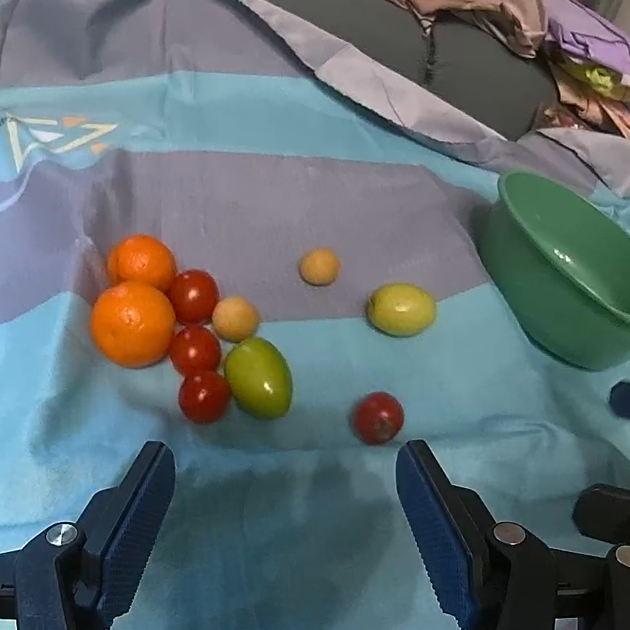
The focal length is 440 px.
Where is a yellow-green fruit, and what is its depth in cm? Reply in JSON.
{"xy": [399, 310], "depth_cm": 26.9}
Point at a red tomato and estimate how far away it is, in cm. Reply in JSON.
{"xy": [206, 393], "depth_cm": 20.8}
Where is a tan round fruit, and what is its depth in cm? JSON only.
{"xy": [234, 317], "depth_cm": 24.4}
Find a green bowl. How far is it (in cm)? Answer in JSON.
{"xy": [581, 288], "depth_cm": 24.3}
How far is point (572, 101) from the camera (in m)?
0.598
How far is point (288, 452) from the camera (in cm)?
19.9
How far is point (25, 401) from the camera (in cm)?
17.5
